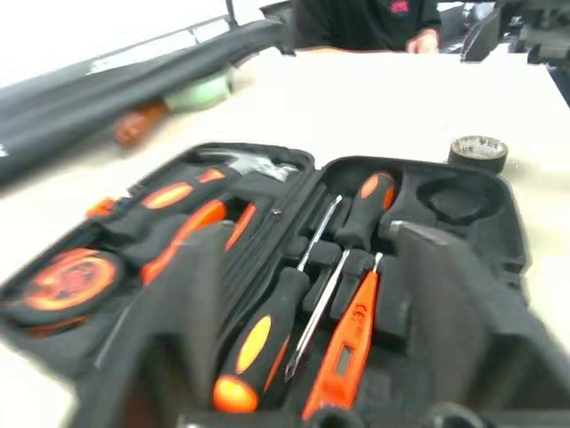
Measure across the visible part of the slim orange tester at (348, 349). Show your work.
True span ≈ 1.8 cm
Opposite edges: (330, 342), (367, 356)
Span in the image = √((367 − 330)² + (356 − 342)²) = 40 px
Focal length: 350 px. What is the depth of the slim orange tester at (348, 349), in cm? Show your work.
Distance = focal length × true span ÷ span in the image = 350 × 1.8 ÷ 40 = 15.8 cm
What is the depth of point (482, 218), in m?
0.236
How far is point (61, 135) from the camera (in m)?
0.406
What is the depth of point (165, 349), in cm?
7.3
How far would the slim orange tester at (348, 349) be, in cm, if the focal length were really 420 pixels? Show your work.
Distance = focal length × true span ÷ span in the image = 420 × 1.8 ÷ 40 = 18.9 cm
